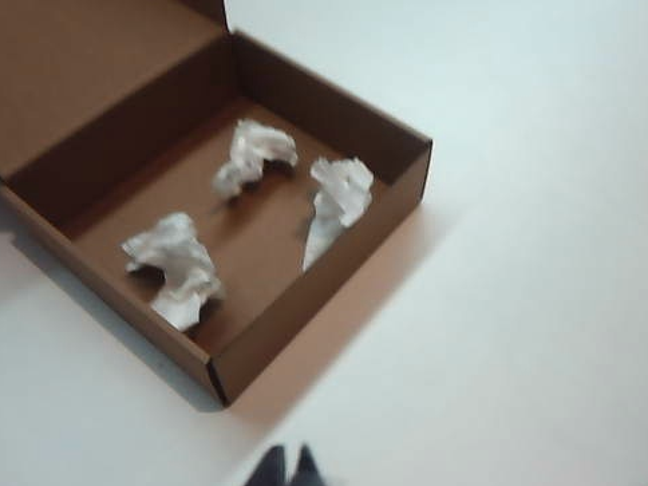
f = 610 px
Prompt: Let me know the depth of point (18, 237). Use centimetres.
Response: Approximately 42.9 cm.

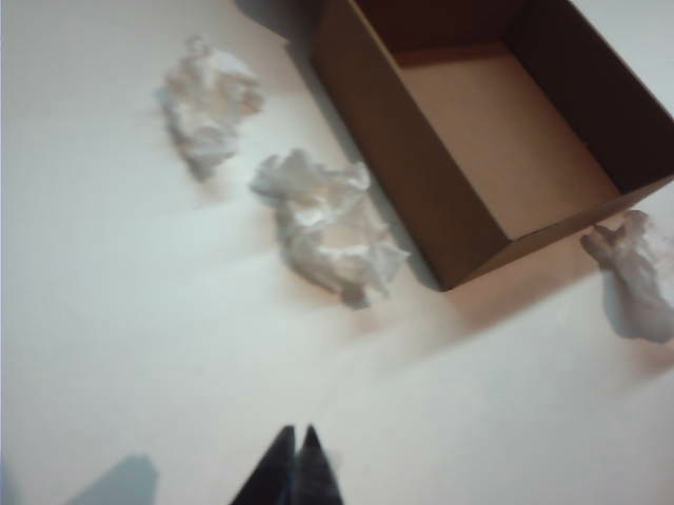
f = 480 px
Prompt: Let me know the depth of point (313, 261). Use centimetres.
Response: Approximately 24.1 cm.

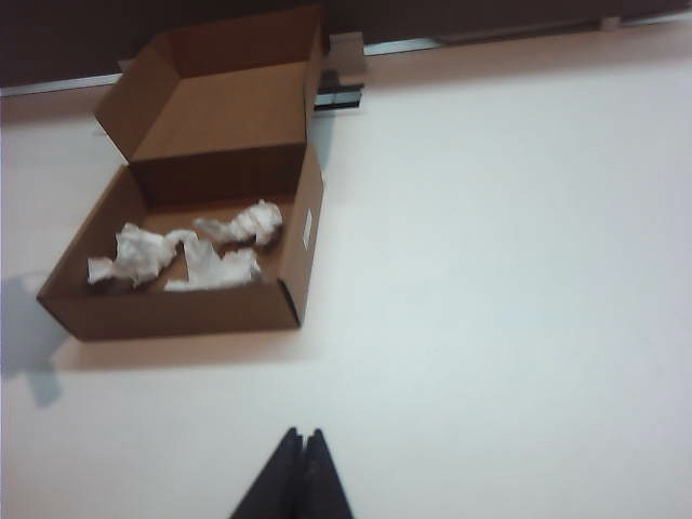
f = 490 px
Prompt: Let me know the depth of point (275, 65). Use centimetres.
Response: Approximately 61.4 cm.

